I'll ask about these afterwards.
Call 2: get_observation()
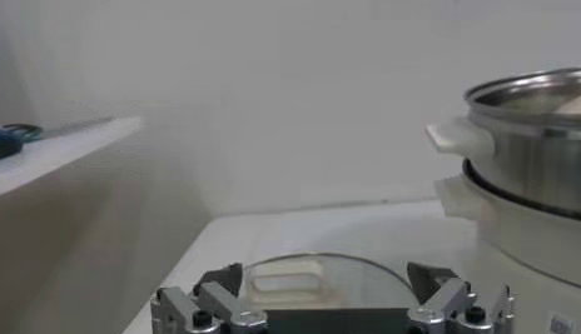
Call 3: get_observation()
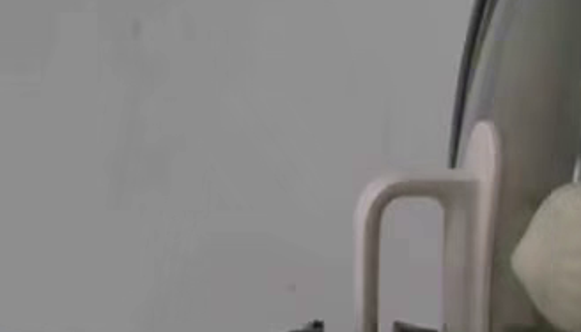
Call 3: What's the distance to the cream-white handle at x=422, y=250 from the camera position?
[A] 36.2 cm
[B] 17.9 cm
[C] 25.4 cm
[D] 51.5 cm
[D]
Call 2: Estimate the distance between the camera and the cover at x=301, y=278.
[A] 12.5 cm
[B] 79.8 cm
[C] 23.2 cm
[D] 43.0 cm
[D]
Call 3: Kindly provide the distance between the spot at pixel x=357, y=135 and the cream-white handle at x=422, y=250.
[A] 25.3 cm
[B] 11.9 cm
[B]
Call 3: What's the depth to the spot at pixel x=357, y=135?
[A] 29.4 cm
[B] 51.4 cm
[B]
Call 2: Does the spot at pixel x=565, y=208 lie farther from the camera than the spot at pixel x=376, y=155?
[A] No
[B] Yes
[A]
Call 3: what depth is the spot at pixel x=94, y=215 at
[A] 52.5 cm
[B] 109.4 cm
[A]
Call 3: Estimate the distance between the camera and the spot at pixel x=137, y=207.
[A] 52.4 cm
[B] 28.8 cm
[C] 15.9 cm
[A]
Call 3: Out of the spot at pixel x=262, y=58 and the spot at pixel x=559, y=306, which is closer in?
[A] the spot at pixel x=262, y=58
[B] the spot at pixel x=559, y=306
[B]
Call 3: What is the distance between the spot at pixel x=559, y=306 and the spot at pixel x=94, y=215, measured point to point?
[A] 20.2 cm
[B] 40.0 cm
[B]
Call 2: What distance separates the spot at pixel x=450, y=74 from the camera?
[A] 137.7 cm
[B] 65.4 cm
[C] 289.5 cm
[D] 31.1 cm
[B]
